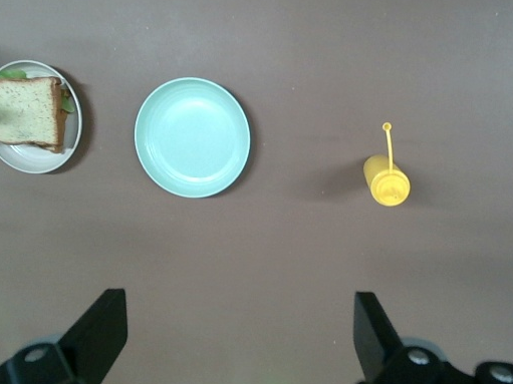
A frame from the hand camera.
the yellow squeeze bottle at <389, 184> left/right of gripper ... Right.
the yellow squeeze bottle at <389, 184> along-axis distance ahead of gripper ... 0.31 m.
